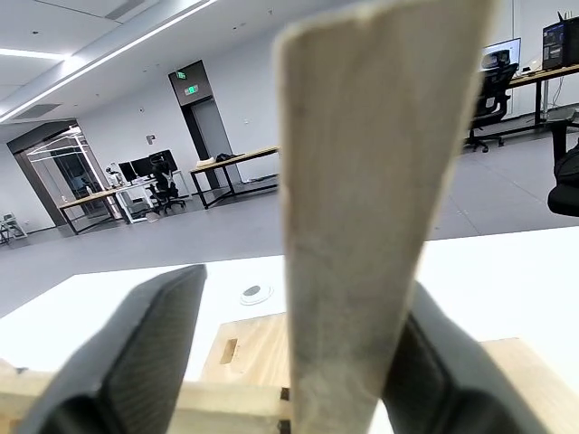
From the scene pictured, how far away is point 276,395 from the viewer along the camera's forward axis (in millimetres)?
85

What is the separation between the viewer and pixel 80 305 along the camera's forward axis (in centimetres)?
56.8

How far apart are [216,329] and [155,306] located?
31.1 cm

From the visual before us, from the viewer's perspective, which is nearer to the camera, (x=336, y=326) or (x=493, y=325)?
(x=336, y=326)

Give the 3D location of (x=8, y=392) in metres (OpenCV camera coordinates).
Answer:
(-0.119, 0.067, 0.113)

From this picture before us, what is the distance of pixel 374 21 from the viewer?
41mm

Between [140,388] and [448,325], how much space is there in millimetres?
69

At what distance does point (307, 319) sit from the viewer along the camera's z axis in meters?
0.06

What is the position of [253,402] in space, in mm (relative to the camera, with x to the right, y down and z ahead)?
(-10, 52, 85)

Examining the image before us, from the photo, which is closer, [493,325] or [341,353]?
[341,353]

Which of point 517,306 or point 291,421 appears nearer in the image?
point 291,421

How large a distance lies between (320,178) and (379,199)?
1.1cm

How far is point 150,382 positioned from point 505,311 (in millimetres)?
309

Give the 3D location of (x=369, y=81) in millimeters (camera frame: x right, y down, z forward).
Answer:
(12, -23, 42)

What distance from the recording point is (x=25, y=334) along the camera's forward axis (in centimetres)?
51.9

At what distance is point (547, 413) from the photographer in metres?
0.17

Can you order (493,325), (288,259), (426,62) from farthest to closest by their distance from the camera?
1. (493,325)
2. (288,259)
3. (426,62)

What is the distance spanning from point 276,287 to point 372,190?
378mm

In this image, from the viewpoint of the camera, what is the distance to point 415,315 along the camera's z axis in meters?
0.06

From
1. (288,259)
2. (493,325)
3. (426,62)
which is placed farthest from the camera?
(493,325)

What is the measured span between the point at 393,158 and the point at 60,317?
70.3cm

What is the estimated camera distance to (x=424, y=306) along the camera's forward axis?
0.06 metres

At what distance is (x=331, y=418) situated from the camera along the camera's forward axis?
2.99 inches
